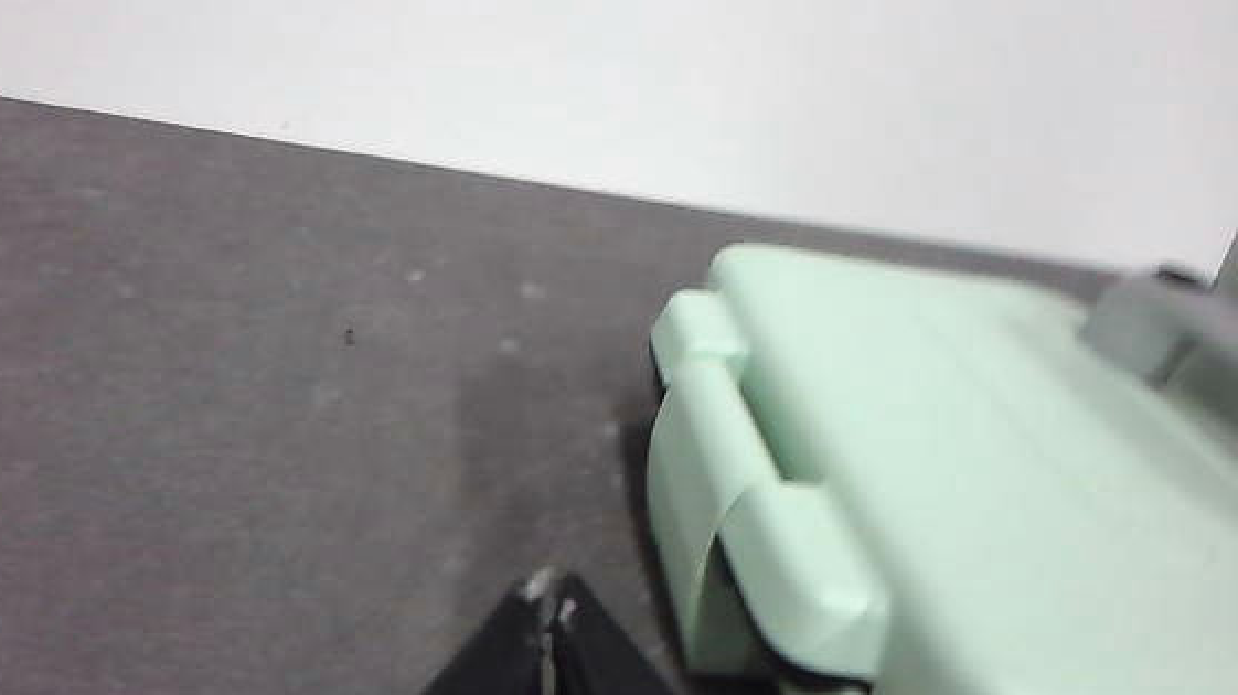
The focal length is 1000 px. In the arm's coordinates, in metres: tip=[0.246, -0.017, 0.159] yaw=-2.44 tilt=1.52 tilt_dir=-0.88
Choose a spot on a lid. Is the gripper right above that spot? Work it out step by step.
Lid: pixel (985, 524)
Going straight down, the gripper lands: below the picture
Gap right in the picture ≈ 0.119 m
Gap up in the picture ≈ 0.117 m
Picture right, in the arm's axes = (cos(yaw), sin(yaw)) = (cos(-2.44), sin(-2.44)) = (-0.764, -0.645)
Picture up, in the arm's axes = (-sin(yaw), cos(yaw)) = (0.645, -0.764)
Move = gap right · picture right + gap up · picture up = 0.119 · (-0.764, -0.645) + 0.117 · (0.645, -0.764) = (-0.015, -0.166) m
Target = tip + move = (0.246, -0.017) + (-0.015, -0.166) = (0.231, -0.183) m
Distance to move = √((-0.015)² + (-0.166)²) = 0.167 m
Lined up (within 0.02 m)? 0.167 ≥ 0.02, so no
